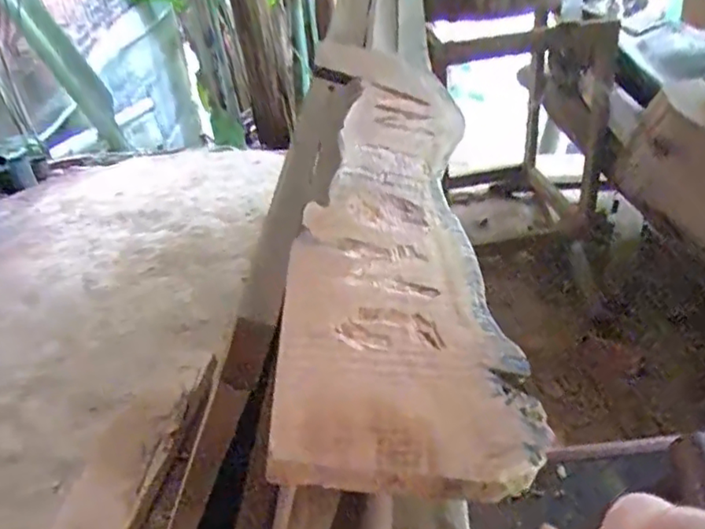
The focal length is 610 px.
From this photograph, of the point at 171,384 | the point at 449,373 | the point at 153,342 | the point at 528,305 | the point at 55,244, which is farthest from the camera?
the point at 55,244

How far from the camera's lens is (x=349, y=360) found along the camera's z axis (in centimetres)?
30.5

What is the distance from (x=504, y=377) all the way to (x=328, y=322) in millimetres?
97

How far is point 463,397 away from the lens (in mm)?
295

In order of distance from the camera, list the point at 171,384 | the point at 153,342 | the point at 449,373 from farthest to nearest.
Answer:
the point at 153,342 → the point at 171,384 → the point at 449,373

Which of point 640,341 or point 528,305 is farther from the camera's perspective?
point 528,305

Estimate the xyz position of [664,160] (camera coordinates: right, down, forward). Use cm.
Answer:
(70.8, -23.7, 138.7)

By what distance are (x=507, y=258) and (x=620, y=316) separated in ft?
1.066

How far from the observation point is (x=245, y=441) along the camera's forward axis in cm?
100.4

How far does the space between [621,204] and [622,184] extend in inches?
17.71

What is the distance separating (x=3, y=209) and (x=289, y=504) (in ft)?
5.869

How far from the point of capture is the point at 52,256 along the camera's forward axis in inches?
75.65

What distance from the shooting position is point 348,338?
12.54 inches

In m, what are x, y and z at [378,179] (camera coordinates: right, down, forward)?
(0.019, -0.063, 0.453)

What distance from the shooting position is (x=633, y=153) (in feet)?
4.602

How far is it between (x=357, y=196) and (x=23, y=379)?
4.290ft

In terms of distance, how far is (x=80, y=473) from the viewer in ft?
4.020

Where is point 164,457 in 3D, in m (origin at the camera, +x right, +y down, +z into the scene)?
(-0.371, 0.380, 1.201)

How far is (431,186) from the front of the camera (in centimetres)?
46.1

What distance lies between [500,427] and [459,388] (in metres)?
0.028

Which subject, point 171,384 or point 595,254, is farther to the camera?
point 595,254

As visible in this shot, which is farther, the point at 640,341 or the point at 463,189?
the point at 463,189

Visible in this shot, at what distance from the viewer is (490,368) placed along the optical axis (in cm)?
31.9
